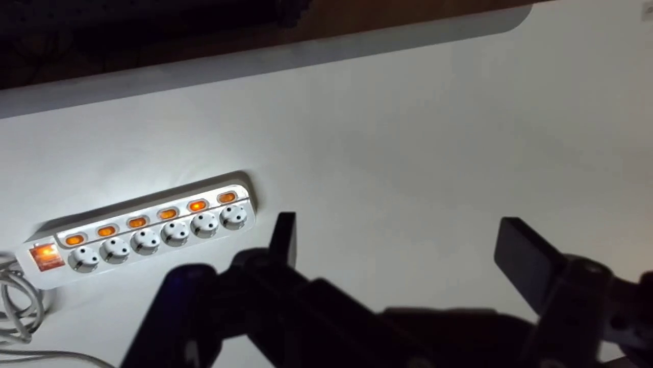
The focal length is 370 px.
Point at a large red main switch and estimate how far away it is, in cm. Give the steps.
Position in the image: (47, 255)
Opposite edges: (40, 244), (52, 268)
Apparent size = √((52 - 40)² + (268 - 244)²) = 27 px
Physical size ≈ 3.6 cm
Depth = focal length · physical size / apparent size = 370 · 3.6 / 27 = 49.3 cm
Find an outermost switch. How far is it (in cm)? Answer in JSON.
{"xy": [227, 197], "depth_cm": 53.1}
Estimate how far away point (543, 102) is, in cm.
62.6
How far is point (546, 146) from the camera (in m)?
0.654
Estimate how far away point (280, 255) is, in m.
0.124
